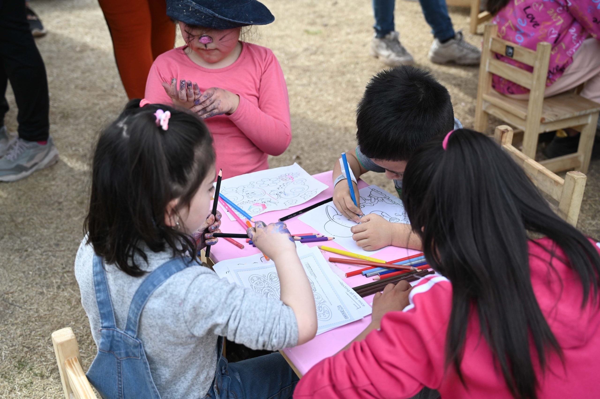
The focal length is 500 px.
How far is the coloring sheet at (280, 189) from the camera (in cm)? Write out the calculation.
Edge pixels: (220, 192), (328, 186)
Actual span parallel to the image plane ≈ 33.3 cm
Span in the image = √((328 - 220)² + (192 - 186)²) = 108 px
Depth = focal length × actual span / span in the image = 500 × 33.3 / 108 = 154.2 cm
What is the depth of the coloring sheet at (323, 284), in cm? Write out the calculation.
Edge pixels: (214, 266), (370, 312)
Actual span parallel to the image plane ≈ 36.1 cm
Span in the image = √((370 - 214)² + (312 - 266)²) = 163 px
Depth = focal length × actual span / span in the image = 500 × 36.1 / 163 = 110.7 cm
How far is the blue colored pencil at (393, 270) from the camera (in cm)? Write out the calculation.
Edge pixels: (380, 271), (426, 264)
Actual span parallel to the image plane ≈ 10.7 cm
Span in the image = √((426 - 380)² + (271 - 264)²) = 47 px
Depth = focal length × actual span / span in the image = 500 × 10.7 / 47 = 113.8 cm
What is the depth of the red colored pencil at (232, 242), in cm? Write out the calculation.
Edge pixels: (225, 237), (243, 248)
Actual span parallel to the image plane ≈ 5.5 cm
Span in the image = √((243 - 225)² + (248 - 237)²) = 21 px
Depth = focal length × actual span / span in the image = 500 × 5.5 / 21 = 131.0 cm
